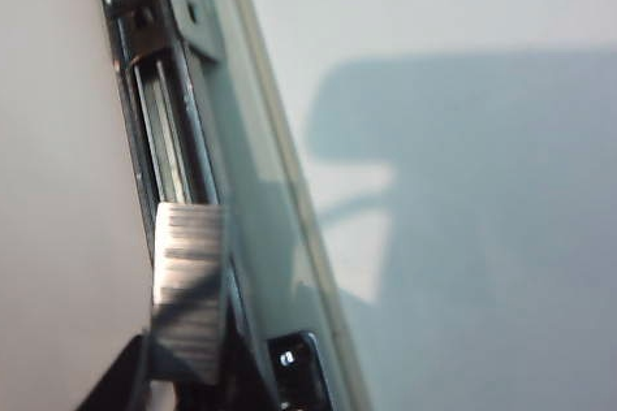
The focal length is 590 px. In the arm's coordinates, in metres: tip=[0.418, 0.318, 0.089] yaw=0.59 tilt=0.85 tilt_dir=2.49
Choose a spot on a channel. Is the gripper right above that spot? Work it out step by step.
Channel: pixel (168, 141)
Spot straight below the gripper: (187, 349)
Error right in the image ≈ -0.015 m
Error up in the image ≈ 0.039 m
Image right, in the arm's axes = (cos(yaw), sin(yaw)) = (cos(0.59), sin(0.59)) = (0.831, 0.556)
Image up, in the arm's axes = (-sin(yaw), cos(yaw)) = (-0.556, 0.831)
Move = error right × image right + error up × image up = -0.015 × (0.831, 0.556) + 0.039 × (-0.556, 0.831) = (-0.034, 0.024) m
New position = tip + move = (0.418, 0.318) + (-0.034, 0.024) = (0.384, 0.342) m
Distance to move = √((-0.034)² + 0.024²) = 0.042 m
Lined up (within 0.02 m)? 0.042 ≥ 0.02, so no
